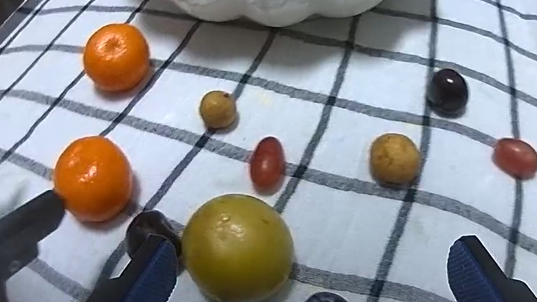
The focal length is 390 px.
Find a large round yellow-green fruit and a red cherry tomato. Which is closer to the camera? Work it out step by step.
Large round yellow-green fruit: at (237, 245), depth ≈ 14.1 cm
Red cherry tomato: at (513, 156), depth ≈ 19.8 cm
Depths: 14.1 < 19.8
Closer: large round yellow-green fruit
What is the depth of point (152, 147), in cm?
21.8
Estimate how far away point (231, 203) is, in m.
0.153
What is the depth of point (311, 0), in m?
0.226
